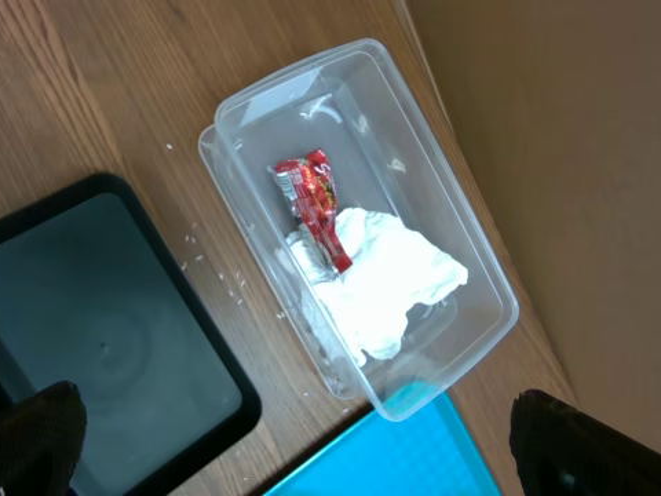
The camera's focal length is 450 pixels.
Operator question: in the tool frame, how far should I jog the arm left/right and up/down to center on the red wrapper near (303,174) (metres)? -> 0.002 m to the right and 0.063 m down.
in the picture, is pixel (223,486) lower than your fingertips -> Yes.
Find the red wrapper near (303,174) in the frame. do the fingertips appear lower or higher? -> Lower.
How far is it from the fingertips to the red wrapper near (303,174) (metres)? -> Roughly 0.388 m.
